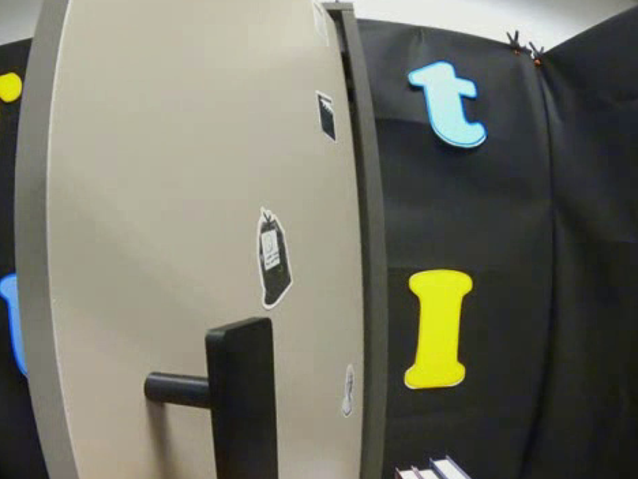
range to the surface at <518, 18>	112 cm
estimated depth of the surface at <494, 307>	96 cm
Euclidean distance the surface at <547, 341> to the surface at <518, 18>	108 cm
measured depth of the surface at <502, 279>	98 cm
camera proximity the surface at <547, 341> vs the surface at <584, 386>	The surface at <584, 386>
